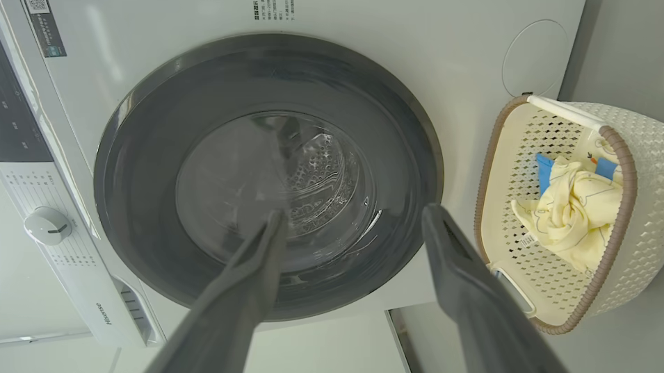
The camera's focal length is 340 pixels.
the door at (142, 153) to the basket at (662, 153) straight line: 57.4 centimetres
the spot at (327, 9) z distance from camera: 39.0 centimetres
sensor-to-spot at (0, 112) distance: 40.7 centimetres
